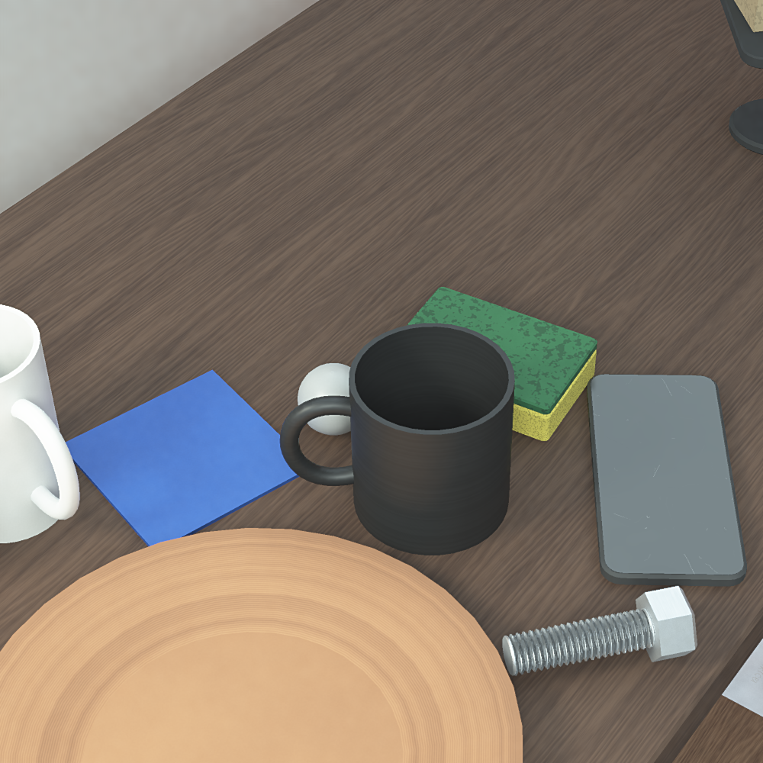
The estimated depth of the tile at (182, 459) from the camera is 914 mm.
The estimated distance from the spot at (335, 560) to the spot at (586, 597) is 128 mm.
The mug at (27, 436) is at a depth of 836 mm.
The camera is separated from the phone at (663, 481) by 887 mm.
From where the picture was taken, the spot at (82, 633) is about 811 mm away.
The estimated distance from the mug at (27, 436) to the tile at (182, 459) is 105 mm.
From the lens, the spot at (511, 381) is about 831 mm away.
The actual distance between the spot at (387, 361) and the phone at (663, 481) is close to 161 mm.
